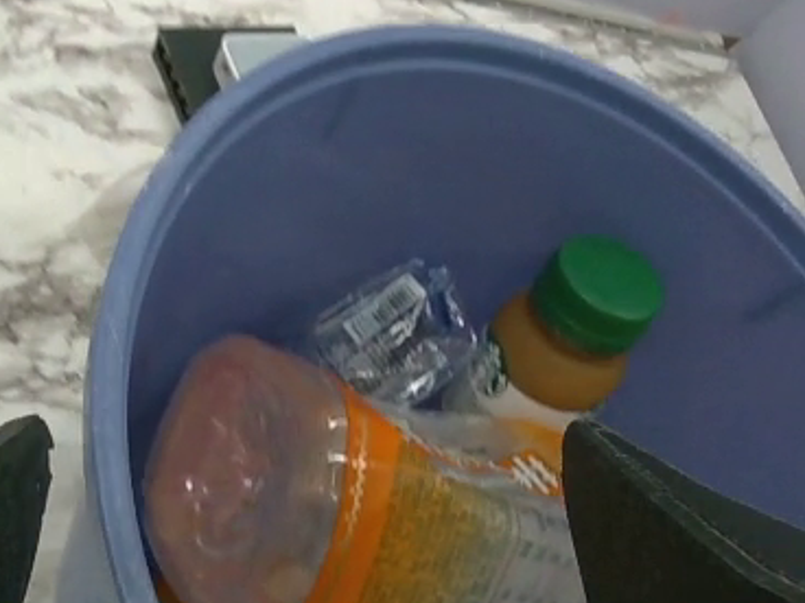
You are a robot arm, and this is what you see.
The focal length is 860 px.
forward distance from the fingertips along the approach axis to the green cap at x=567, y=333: 102 millimeters
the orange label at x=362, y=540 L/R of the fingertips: Right
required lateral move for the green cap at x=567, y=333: Right
